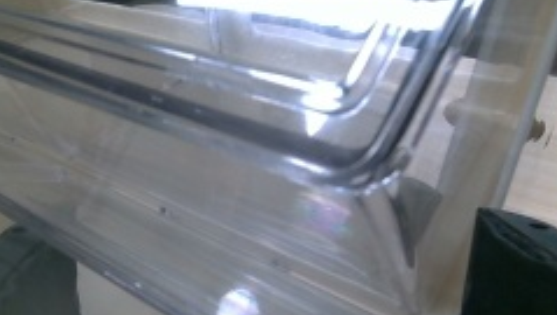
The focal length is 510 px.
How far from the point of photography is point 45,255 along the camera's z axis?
7.8 cm

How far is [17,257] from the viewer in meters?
0.074

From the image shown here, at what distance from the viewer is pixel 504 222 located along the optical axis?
0.093 metres

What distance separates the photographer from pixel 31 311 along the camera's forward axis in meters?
0.074
